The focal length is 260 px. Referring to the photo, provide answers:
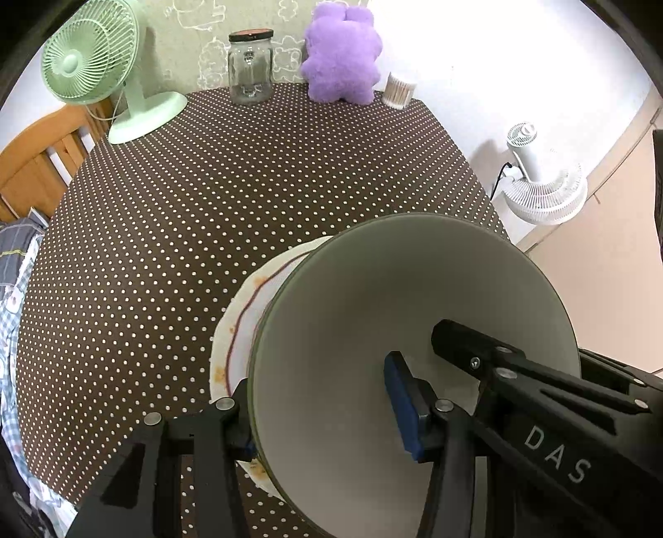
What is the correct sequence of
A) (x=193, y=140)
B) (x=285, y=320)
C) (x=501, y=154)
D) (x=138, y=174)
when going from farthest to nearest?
(x=501, y=154)
(x=193, y=140)
(x=138, y=174)
(x=285, y=320)

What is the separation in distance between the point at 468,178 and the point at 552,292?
32.9 cm

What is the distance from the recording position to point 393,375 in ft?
0.335

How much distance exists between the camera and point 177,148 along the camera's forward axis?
0.272 m

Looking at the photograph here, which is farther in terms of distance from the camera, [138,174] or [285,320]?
[138,174]

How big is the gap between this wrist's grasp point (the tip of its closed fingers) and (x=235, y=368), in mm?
57

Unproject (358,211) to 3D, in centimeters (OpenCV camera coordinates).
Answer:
(2.6, -8.1, 26.0)

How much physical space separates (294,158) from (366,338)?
0.258 metres

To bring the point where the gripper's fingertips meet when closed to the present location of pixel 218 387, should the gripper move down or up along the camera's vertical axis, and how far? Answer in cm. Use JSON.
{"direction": "down", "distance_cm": 2.5}

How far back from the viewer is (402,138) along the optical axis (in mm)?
343

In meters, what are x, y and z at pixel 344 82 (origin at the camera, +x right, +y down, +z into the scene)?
(0.017, -0.341, 0.321)

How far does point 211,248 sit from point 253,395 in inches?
7.47

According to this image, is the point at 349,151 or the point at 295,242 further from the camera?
the point at 349,151

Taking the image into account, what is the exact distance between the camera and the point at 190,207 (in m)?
0.232

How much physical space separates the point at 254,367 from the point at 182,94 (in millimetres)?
596

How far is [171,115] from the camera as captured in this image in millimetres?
302

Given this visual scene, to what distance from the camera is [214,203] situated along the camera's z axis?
238mm

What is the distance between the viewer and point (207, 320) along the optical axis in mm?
191

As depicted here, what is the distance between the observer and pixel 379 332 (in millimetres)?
114

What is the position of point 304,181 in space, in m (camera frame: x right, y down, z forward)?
(-0.033, -0.120, 0.268)

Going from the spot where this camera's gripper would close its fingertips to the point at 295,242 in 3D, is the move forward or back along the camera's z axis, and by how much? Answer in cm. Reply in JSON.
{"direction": "forward", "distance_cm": 10.2}

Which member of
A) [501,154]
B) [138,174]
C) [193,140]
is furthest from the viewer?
[501,154]

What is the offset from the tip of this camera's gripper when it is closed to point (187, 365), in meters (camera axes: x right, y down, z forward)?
(-0.117, 0.027, 0.042)

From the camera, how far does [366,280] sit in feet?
0.339

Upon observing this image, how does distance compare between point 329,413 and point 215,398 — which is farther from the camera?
point 215,398

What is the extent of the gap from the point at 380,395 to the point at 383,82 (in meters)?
0.588

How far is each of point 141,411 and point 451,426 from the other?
8.71 inches
